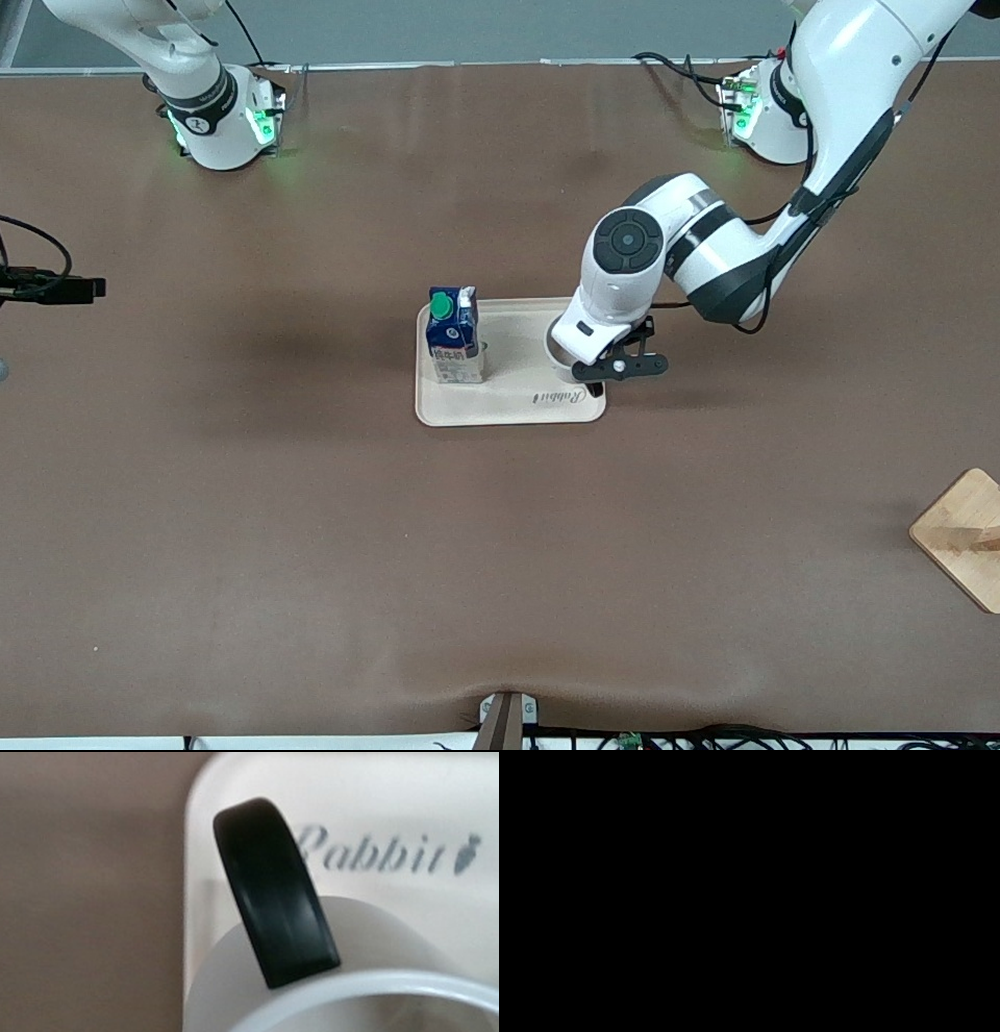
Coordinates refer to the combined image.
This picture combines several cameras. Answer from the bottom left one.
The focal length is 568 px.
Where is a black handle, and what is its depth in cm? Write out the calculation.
Position in the image: (273, 895)
Edges: (243, 804), (304, 977)
Span in pixels = √((304 - 243)² + (977 - 804)²) = 183 px
Real span ≈ 3.5 cm
Distance = focal length · real span / span in pixels = 568 · 3.5 / 183 = 10.9 cm
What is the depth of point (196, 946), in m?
0.237
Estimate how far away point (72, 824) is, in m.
0.236
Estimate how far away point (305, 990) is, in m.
0.105
